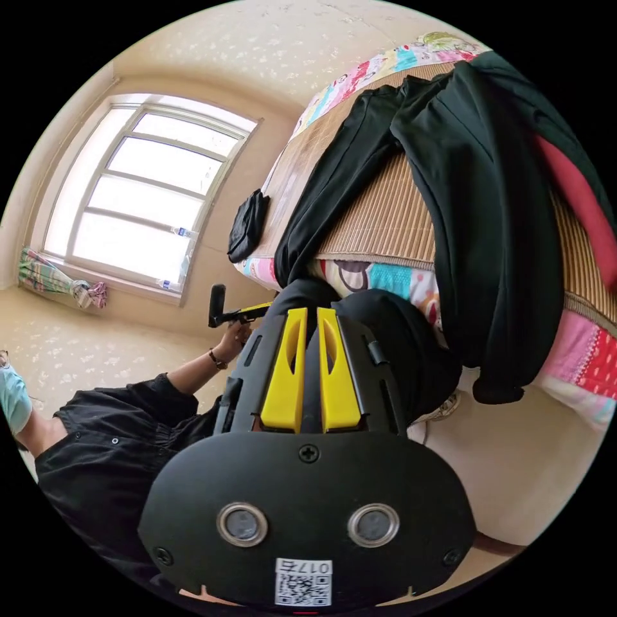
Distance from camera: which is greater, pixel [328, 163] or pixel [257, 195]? pixel [257, 195]
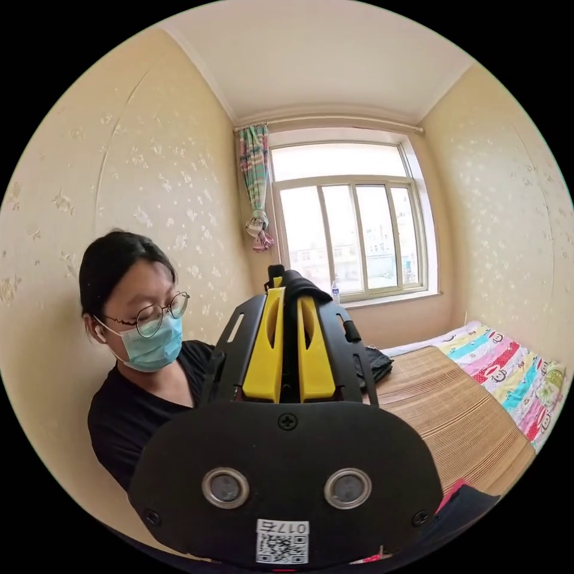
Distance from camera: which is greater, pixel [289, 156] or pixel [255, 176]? pixel [289, 156]
